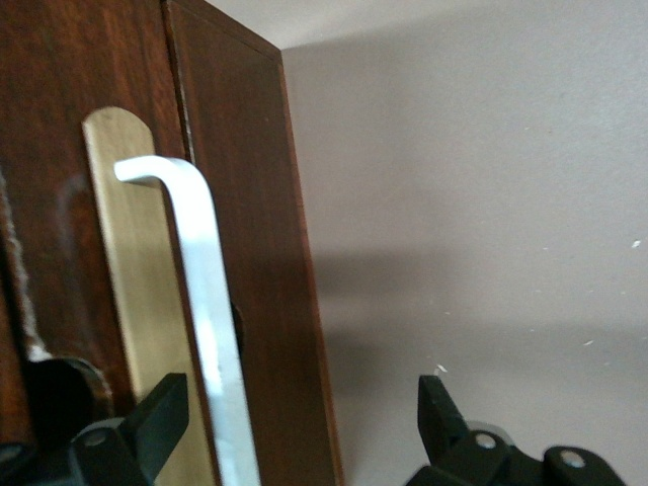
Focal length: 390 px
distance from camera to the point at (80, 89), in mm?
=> 141mm
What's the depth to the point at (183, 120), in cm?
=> 18.6cm
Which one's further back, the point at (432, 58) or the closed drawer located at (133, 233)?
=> the point at (432, 58)
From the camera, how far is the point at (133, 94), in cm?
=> 16.1cm
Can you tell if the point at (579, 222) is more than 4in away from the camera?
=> yes
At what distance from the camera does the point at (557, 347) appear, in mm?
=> 233mm
